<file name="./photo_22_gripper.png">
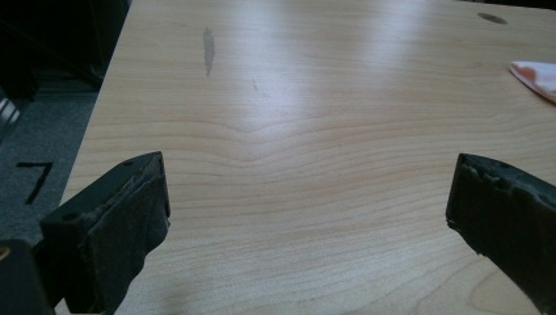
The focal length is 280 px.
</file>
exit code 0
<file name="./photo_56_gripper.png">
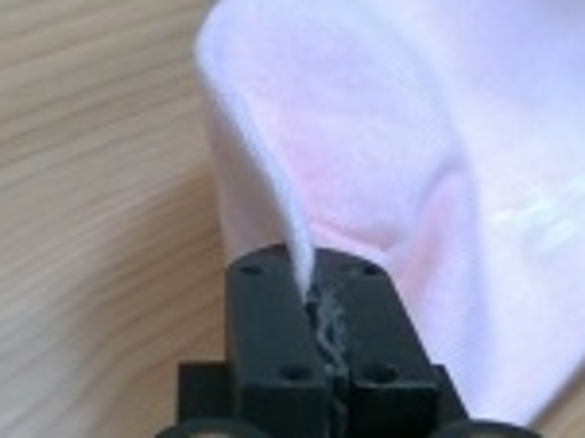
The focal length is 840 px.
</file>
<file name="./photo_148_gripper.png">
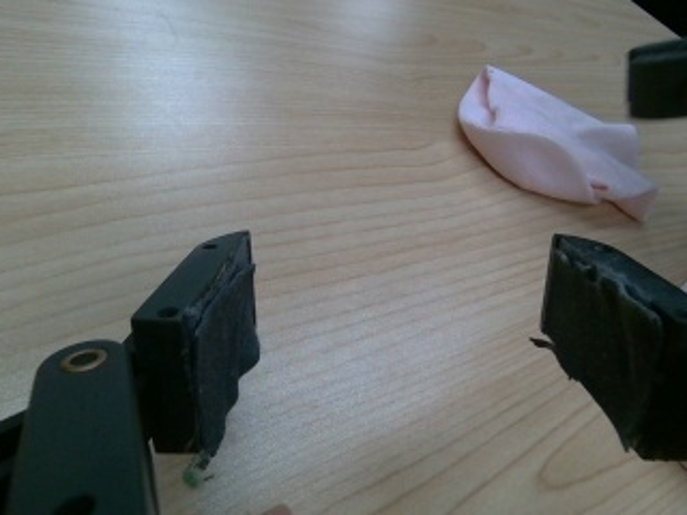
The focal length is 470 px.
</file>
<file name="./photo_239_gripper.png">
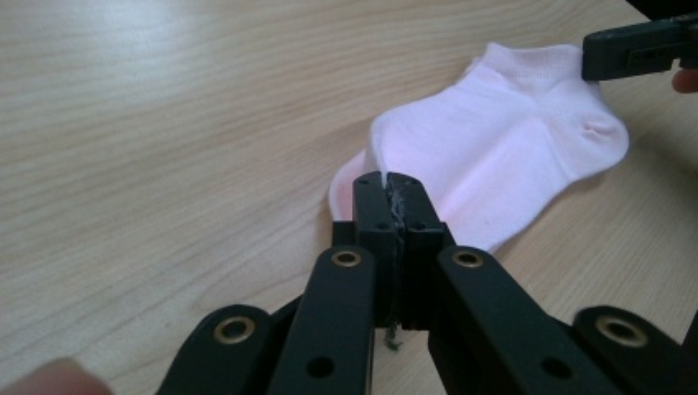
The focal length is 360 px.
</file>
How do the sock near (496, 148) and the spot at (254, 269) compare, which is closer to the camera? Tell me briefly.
The spot at (254, 269), by the look of it.
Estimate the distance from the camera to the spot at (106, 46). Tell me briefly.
Around 14.7 centimetres.
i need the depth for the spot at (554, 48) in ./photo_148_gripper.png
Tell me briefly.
35.3 centimetres or so.
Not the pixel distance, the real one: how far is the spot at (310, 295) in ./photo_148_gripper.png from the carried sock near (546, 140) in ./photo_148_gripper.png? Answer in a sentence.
I'd say 13.8 centimetres.
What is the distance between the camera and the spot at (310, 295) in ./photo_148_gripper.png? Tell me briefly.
About 13.0 centimetres from the camera.
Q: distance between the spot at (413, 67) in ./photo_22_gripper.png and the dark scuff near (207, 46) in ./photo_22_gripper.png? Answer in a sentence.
That's roughly 20.1 centimetres.
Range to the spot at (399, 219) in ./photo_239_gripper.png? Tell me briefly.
8.5 centimetres from the camera.
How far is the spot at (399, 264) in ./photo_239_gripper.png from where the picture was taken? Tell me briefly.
8.1 centimetres.
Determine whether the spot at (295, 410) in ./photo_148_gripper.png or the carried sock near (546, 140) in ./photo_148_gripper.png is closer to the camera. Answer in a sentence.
That would be the spot at (295, 410) in ./photo_148_gripper.png.
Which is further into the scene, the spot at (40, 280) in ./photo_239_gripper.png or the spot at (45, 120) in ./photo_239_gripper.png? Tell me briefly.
The spot at (45, 120) in ./photo_239_gripper.png, I'd say.
